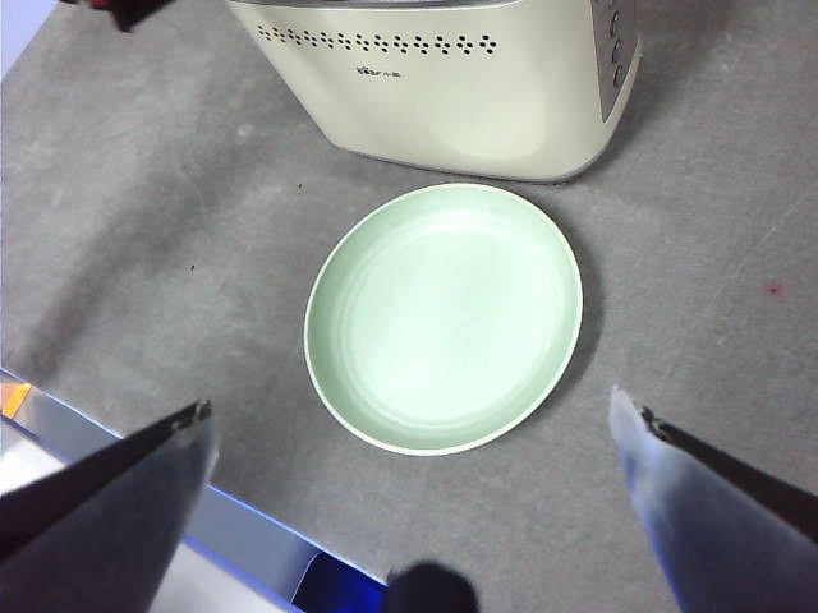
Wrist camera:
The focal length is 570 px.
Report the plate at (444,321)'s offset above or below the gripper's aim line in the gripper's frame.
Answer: 8.6 centimetres down
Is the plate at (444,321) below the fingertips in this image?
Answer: no
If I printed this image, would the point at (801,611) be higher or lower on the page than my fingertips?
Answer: lower
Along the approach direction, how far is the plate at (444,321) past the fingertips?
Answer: 26.0 centimetres
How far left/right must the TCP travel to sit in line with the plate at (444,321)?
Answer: 1.8 centimetres to the right
